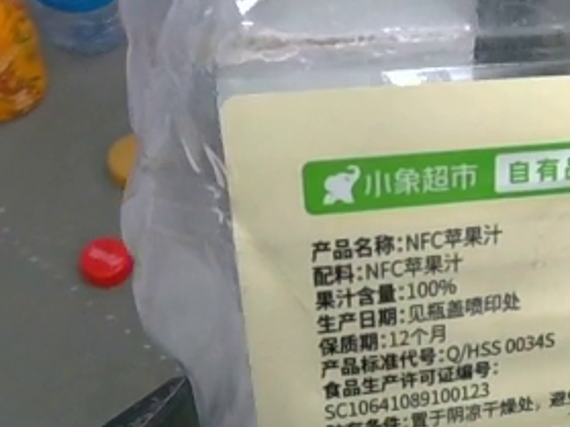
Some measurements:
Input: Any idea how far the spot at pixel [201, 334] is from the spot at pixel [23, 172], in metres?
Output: My estimate is 0.476 m.
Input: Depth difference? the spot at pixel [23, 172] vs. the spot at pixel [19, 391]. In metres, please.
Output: My estimate is 0.092 m.
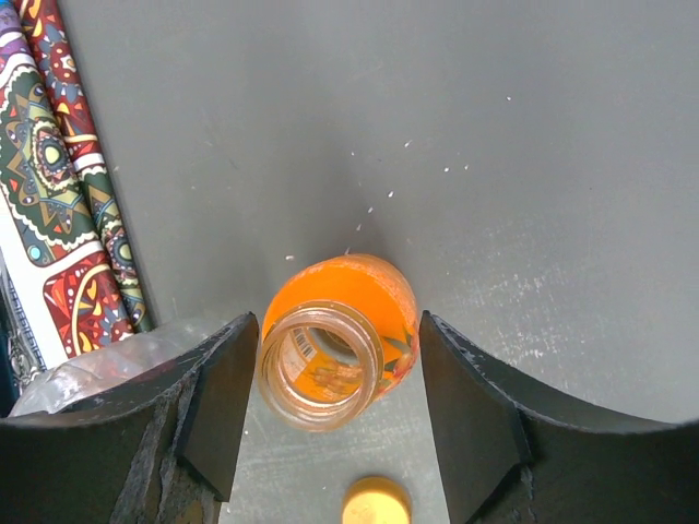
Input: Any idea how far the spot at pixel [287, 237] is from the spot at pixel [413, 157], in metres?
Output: My estimate is 0.083 m.
